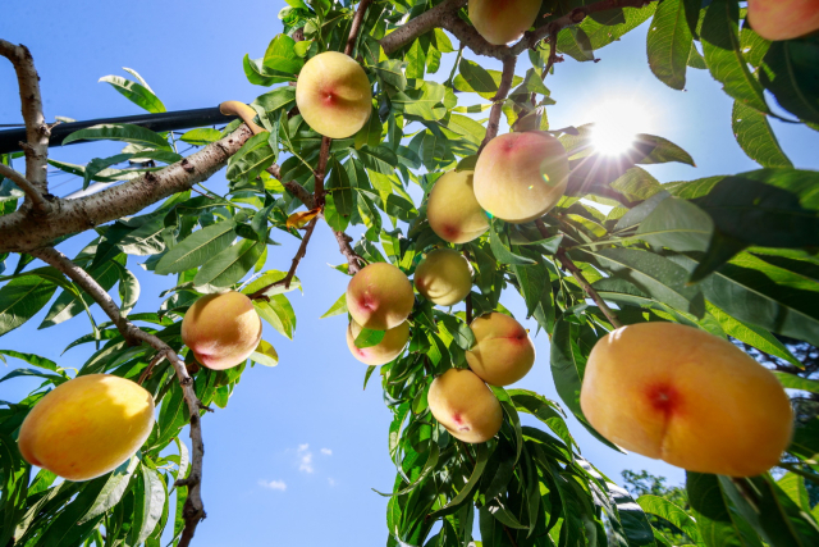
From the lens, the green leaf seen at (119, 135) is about 48 cm away.
